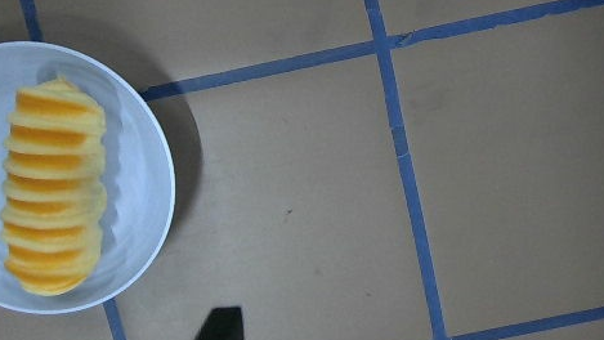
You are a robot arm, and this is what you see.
Check the distance from my fingertips to the bread @ [52, 193]. Answer: 34.1 cm
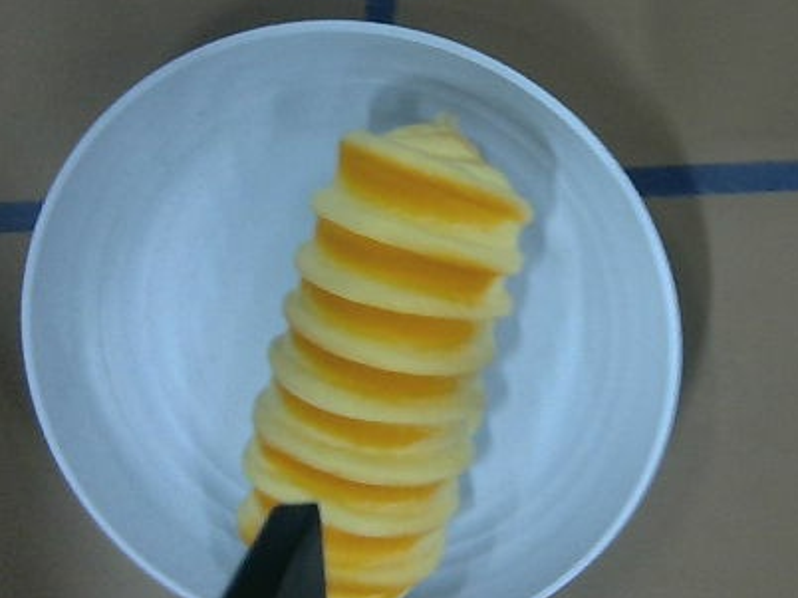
Check the distance from my fingertips to the bread @ [388, 338]. Answer: 10.7 cm
